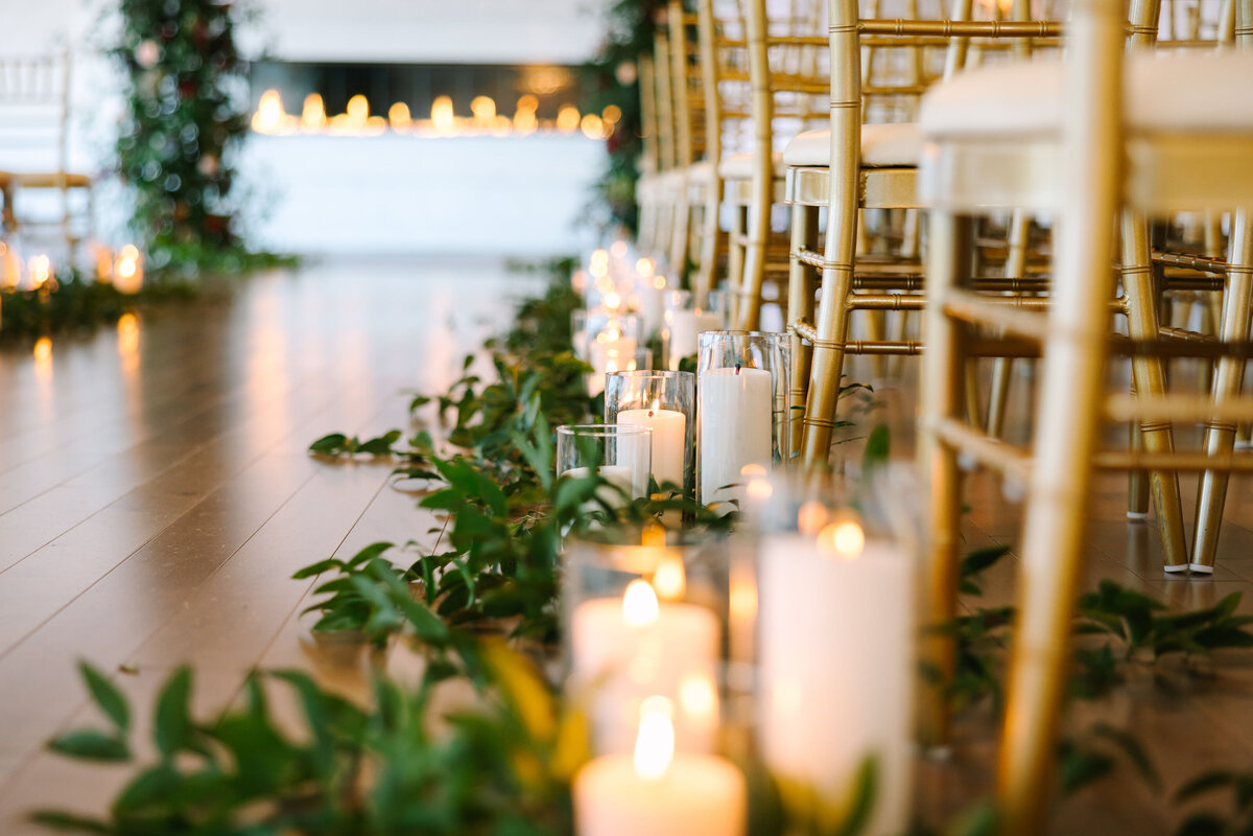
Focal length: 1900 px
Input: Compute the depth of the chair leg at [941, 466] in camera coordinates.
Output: 1.73 metres
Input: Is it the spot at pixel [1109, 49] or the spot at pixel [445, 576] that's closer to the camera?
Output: The spot at pixel [1109, 49]
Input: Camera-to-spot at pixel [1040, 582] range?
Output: 1.53 metres
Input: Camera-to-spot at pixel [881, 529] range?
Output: 1.56 metres
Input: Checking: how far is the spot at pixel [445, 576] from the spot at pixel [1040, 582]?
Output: 0.76 metres
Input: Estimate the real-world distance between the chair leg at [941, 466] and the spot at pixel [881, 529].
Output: 0.19 metres
